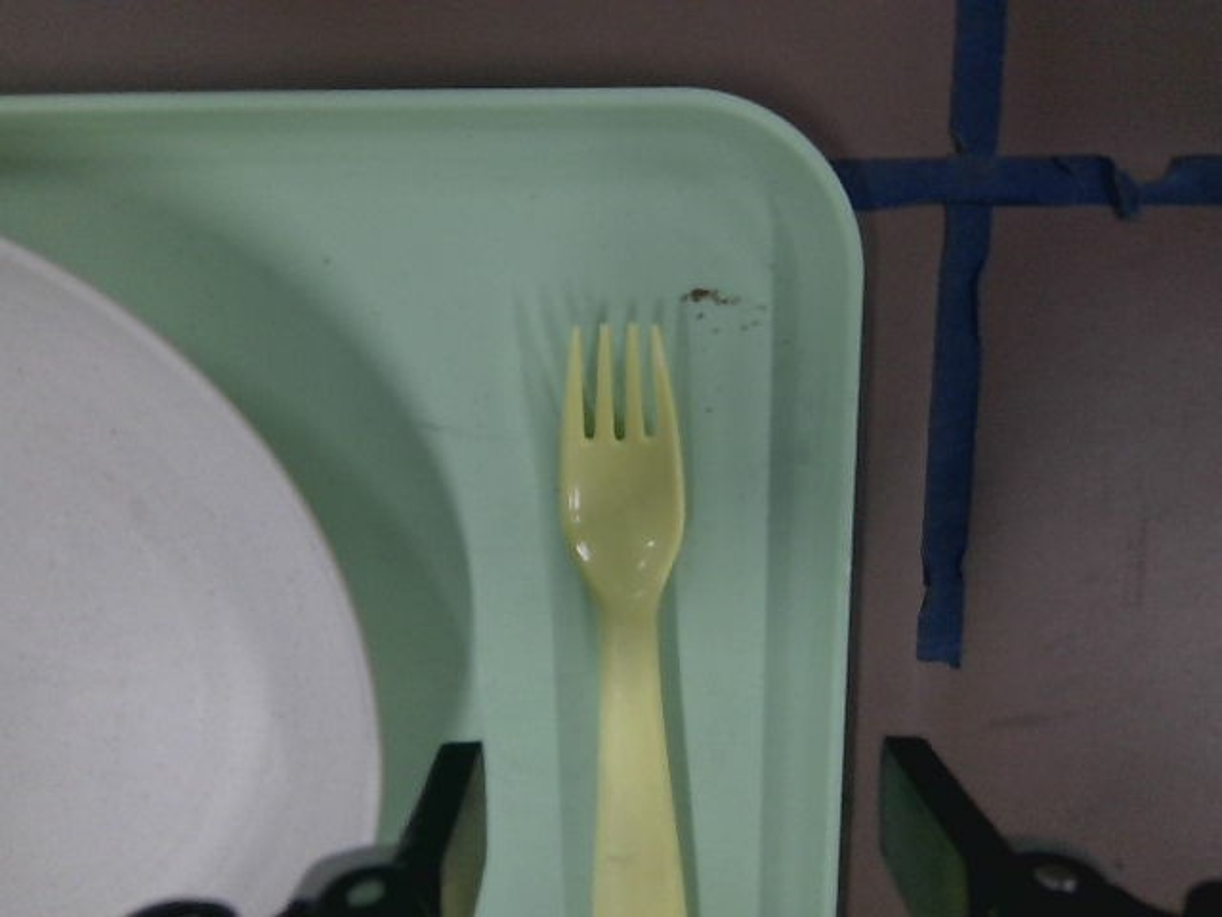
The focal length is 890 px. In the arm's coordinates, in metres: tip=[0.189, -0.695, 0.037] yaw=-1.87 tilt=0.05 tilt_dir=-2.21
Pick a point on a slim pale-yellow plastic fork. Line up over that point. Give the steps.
Slim pale-yellow plastic fork: at (625, 575)
Going straight down, the gripper lands at: (664, 708)
Offset right in the image ≈ -0.008 m
Offset up in the image ≈ 0.031 m
Image right, in the arm's axes = (cos(yaw), sin(yaw)) = (cos(-1.87), sin(-1.87)) = (-0.295, -0.956)
Image up, in the arm's axes = (-sin(yaw), cos(yaw)) = (0.956, -0.295)
Move = offset right × image right + offset up × image up = -0.008 × (-0.295, -0.956) + 0.031 × (0.956, -0.295) = (0.032, -0.001) m
Target = tip + move = (0.189, -0.695) + (0.032, -0.001) = (0.221, -0.696) m
Length of the move = √(0.032² + (-0.001)²) = 0.032 m
Lined up before moving (within 0.02 m)? 0.032 ≥ 0.02, so no
